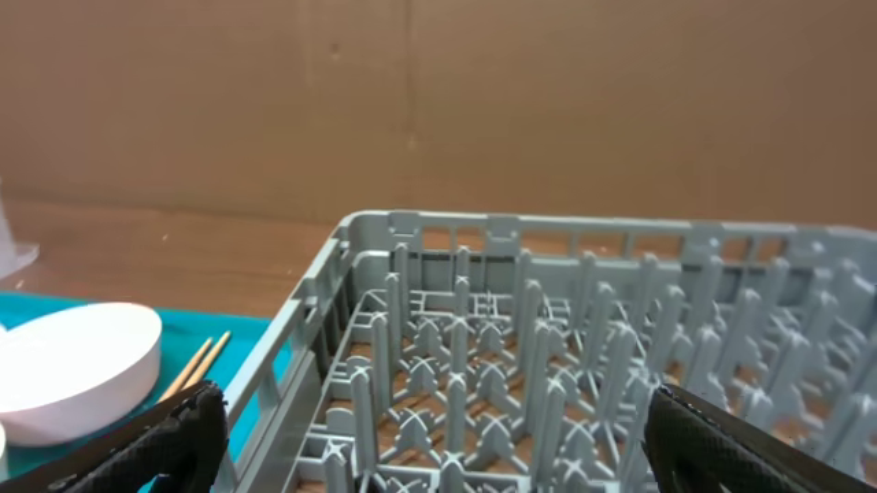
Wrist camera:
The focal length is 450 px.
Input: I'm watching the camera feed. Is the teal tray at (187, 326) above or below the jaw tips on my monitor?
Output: above
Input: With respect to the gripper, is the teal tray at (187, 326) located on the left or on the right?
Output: left
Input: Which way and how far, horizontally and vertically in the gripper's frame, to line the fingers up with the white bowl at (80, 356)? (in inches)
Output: left 11.8 inches; down 6.6 inches
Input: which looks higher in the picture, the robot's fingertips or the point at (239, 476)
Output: the robot's fingertips
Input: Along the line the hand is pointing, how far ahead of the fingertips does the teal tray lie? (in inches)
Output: 11.0 inches
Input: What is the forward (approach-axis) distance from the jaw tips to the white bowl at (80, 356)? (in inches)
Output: 8.8 inches
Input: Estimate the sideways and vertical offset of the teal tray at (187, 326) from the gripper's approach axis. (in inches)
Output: left 9.4 inches; down 7.0 inches
